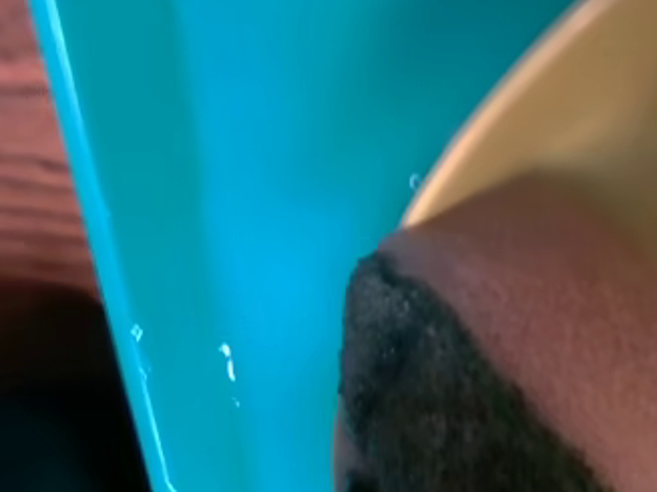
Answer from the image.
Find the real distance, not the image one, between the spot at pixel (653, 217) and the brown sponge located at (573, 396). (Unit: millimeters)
29
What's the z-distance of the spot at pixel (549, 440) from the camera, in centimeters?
7
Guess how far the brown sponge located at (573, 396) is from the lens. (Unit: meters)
0.07
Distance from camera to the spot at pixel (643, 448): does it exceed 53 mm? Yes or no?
yes
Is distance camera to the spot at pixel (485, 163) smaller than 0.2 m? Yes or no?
yes
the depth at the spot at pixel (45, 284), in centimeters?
15
